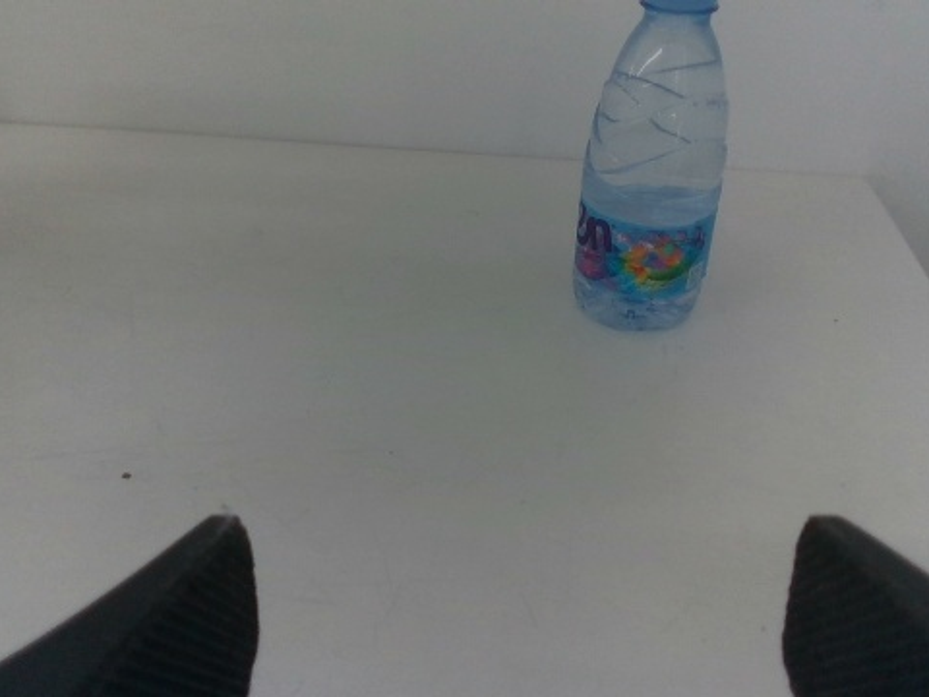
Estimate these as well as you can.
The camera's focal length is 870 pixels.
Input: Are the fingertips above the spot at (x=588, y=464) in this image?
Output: no
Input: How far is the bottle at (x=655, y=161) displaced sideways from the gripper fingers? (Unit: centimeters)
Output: 7.2 cm to the right
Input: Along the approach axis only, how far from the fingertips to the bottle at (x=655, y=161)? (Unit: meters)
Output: 0.293 m
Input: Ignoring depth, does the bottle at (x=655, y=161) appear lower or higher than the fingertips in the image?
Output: higher
